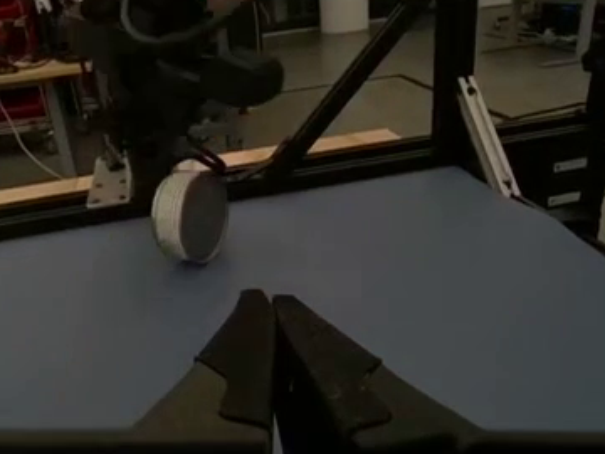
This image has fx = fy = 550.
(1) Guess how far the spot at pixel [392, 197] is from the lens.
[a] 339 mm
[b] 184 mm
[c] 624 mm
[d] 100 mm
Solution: c
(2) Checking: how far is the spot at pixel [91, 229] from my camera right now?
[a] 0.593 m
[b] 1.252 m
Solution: a
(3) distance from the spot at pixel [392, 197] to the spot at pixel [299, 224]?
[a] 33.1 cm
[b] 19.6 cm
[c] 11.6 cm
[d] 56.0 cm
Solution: c
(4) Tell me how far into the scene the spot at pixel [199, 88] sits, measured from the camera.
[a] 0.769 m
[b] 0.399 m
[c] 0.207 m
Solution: b
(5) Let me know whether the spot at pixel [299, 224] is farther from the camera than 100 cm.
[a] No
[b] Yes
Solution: a
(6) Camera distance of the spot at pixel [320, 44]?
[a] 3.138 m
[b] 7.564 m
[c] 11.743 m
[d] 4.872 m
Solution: d
